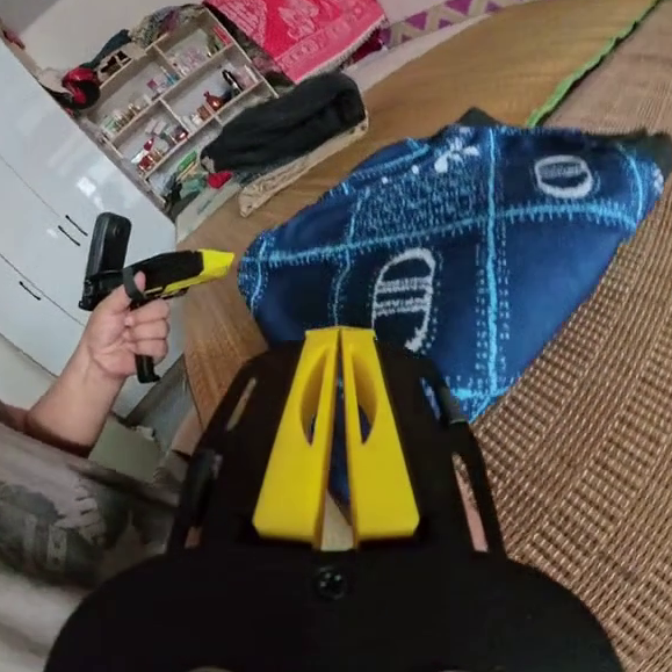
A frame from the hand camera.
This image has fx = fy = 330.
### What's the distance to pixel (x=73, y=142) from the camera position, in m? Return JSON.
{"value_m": 1.69}

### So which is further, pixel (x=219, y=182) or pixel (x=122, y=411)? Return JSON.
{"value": "pixel (x=122, y=411)"}

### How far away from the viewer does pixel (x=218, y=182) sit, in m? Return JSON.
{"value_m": 2.09}

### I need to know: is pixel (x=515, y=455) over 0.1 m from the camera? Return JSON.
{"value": true}

